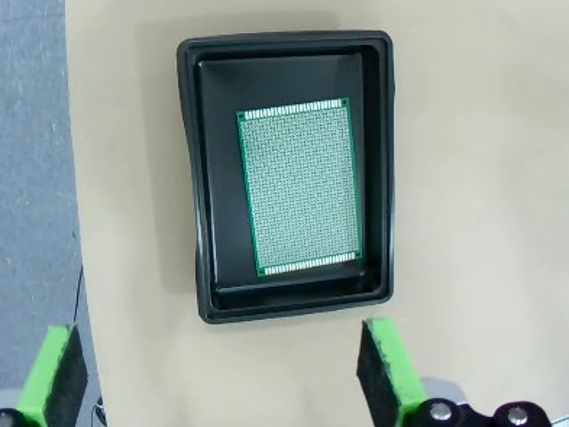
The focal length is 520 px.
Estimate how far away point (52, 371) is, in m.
0.118
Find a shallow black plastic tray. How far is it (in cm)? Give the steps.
Pixel: (232, 74)
Opposite edges: (193, 181), (391, 164)
Apparent size = √((391 - 193)² + (181 - 164)²) = 199 px
Physical size ≈ 13.2 cm
Depth = focal length · physical size / apparent size = 520 · 13.2 / 199 = 34.5 cm
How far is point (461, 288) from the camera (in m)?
0.395
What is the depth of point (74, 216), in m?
1.231
